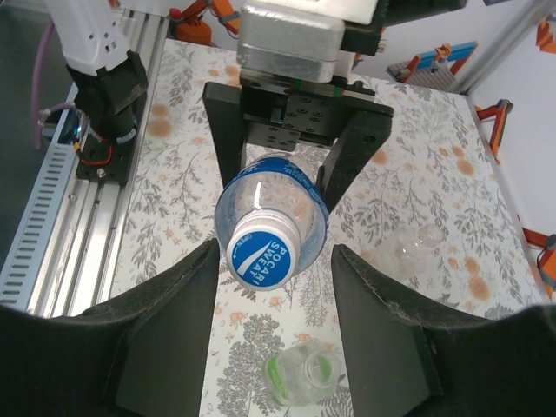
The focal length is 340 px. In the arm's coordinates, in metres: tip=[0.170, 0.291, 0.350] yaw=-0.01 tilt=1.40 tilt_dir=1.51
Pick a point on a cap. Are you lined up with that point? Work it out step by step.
Cap: pixel (261, 252)
Going straight down, the gripper lands at: (275, 251)
Error right in the picture ≈ -0.009 m
Error up in the picture ≈ -0.005 m
Picture right, in the arm's axes = (cos(yaw), sin(yaw)) = (cos(-0.01), sin(-0.01)) = (1.000, -0.010)
Picture up, in the arm's axes = (-sin(yaw), cos(yaw)) = (0.010, 1.000)
Move = error right · picture right + error up · picture up = -0.009 · (1.000, -0.010) + (-0.005) · (0.010, 1.000) = (-0.009, -0.005) m
Target = tip + move = (0.170, 0.291) + (-0.009, -0.005) = (0.161, 0.286) m
Length of the move = √((-0.009)² + (-0.005)²) = 0.010 m
Lined up (within 0.02 m)? 0.010 < 0.02, so yes
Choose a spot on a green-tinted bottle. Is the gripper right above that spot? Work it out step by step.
Green-tinted bottle: pixel (300, 373)
Going straight down, the gripper lands at: (275, 251)
Error right in the picture ≈ 0.074 m
Error up in the picture ≈ -0.034 m
Picture right, in the arm's axes = (cos(yaw), sin(yaw)) = (cos(-0.01), sin(-0.01)) = (1.000, -0.010)
Picture up, in the arm's axes = (-sin(yaw), cos(yaw)) = (0.010, 1.000)
Move = error right · picture right + error up · picture up = 0.074 · (1.000, -0.010) + (-0.034) · (0.010, 1.000) = (0.074, -0.035) m
Target = tip + move = (0.170, 0.291) + (0.074, -0.035) = (0.244, 0.256) m
Length of the move = √(0.074² + (-0.035)²) = 0.082 m
Lined up (within 0.02 m)? 0.082 ≥ 0.02, so no
